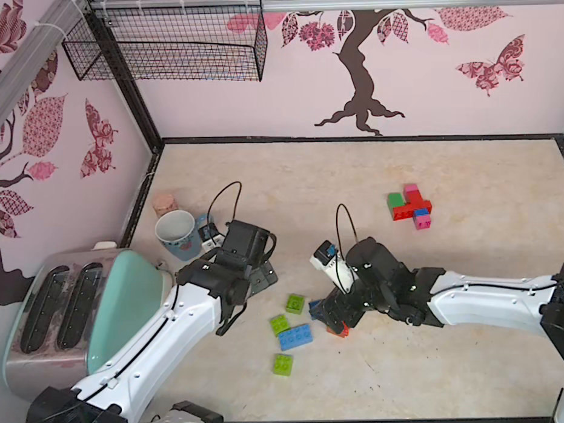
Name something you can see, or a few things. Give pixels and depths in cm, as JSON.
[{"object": "red long brick", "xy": [400, 213], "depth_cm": 105.6}, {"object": "black wire basket", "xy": [111, 44], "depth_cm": 100.0}, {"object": "small pink cup", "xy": [163, 203], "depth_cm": 95.6}]
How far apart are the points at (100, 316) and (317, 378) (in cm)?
39.9
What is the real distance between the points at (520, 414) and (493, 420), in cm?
5.3
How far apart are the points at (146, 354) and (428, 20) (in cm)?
88.0
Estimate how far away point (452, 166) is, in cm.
117.2
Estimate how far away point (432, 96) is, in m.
1.197
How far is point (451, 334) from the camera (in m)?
0.889
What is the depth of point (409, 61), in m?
1.105
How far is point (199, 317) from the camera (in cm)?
53.4
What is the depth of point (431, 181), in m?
1.145
